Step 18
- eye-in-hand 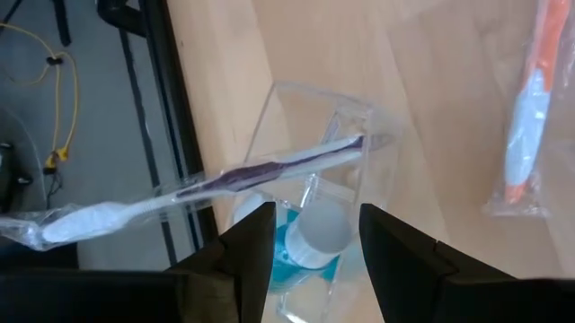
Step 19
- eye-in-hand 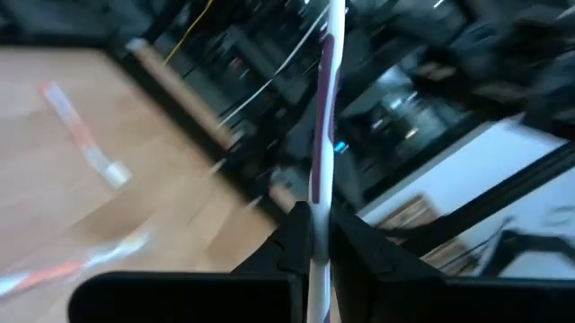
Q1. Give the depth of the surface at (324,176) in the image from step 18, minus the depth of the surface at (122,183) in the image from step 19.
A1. -7.1 inches

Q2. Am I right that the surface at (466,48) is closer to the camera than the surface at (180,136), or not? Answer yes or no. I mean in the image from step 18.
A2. yes

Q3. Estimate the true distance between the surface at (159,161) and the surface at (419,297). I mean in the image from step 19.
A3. 20.0 inches

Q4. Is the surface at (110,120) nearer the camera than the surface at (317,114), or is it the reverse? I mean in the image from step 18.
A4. the surface at (317,114)

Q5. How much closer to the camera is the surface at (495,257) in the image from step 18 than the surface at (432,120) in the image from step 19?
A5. 120.8 inches

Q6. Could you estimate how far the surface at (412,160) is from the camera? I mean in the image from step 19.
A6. 129.9 inches

